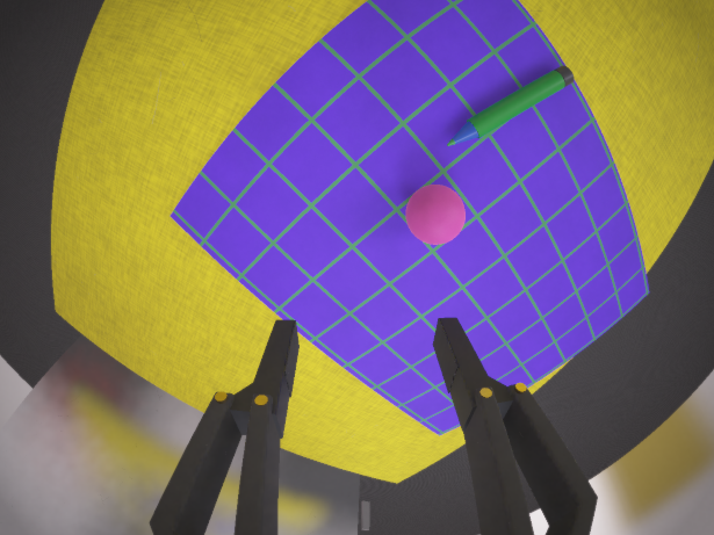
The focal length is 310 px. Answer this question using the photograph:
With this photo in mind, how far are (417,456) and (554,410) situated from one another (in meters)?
2.006

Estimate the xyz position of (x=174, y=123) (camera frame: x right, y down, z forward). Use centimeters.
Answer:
(-14.0, -11.1, 19.0)

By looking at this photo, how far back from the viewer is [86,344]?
403 mm

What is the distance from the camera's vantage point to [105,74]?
0.540 ft

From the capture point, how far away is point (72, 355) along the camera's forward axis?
1.202 ft

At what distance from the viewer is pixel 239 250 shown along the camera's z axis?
235 millimetres

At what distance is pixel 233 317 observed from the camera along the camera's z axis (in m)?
0.270

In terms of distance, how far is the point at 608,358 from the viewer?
1.482 m

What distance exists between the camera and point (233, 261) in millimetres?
240

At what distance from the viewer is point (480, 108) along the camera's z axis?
180mm

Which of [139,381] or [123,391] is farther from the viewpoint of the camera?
[139,381]

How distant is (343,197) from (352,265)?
2.11 inches

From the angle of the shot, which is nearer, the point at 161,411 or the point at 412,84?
the point at 412,84

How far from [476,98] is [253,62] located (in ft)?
0.509

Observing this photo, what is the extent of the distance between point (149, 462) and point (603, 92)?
0.708 m

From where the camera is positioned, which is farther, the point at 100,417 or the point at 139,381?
the point at 139,381

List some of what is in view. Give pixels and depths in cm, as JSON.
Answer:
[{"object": "marker", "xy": [513, 105], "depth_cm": 16.4}, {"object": "ball", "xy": [435, 214], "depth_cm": 17.7}]

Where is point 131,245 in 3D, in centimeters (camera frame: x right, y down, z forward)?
(-21.5, -2.1, 23.9)
